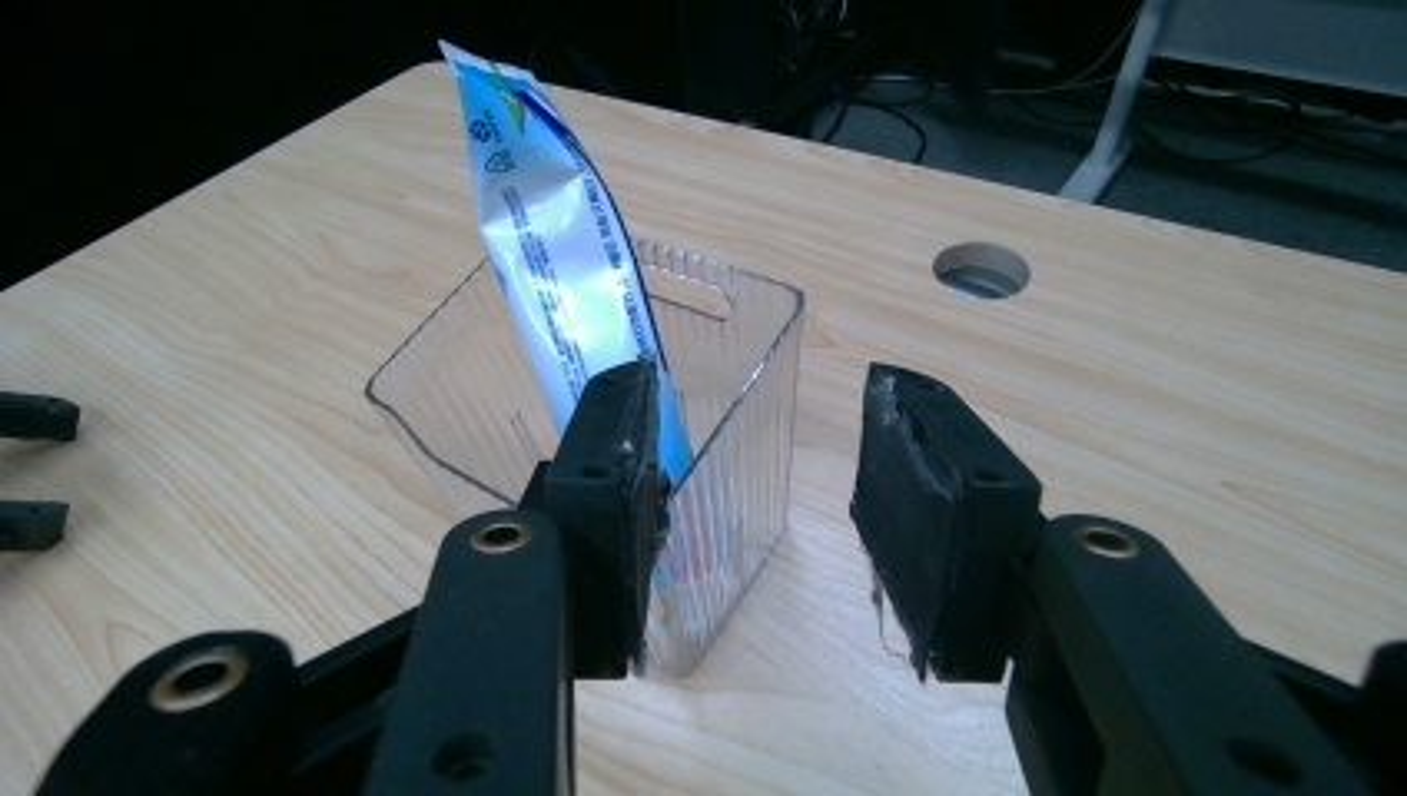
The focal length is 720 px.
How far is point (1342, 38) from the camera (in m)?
1.208
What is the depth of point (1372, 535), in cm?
26.4
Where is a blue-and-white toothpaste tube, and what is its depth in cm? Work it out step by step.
Location: (549, 220)
Opposite edges: (501, 285), (625, 239)
Apparent size = √((625 − 501)² + (285 − 239)²) = 132 px
True size ≈ 4.2 cm
Distance from the camera = focal length × true size ÷ apparent size = 720 × 4.2 ÷ 132 = 22.9 cm
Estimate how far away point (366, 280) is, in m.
0.438
